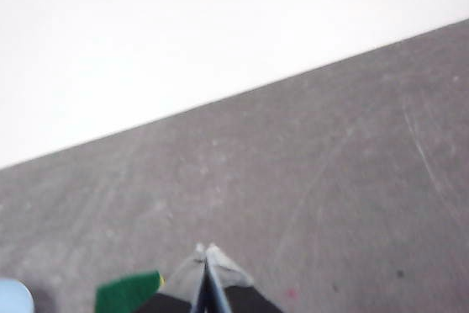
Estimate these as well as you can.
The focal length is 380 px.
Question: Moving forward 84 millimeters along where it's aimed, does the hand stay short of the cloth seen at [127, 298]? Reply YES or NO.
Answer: YES.

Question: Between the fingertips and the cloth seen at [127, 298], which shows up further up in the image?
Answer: The fingertips.

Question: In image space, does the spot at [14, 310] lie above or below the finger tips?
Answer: Below.

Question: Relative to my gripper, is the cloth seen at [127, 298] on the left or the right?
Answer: Left.

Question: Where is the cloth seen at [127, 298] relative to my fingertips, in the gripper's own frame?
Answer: 72 millimeters left; 150 millimeters down; 170 millimeters forward.

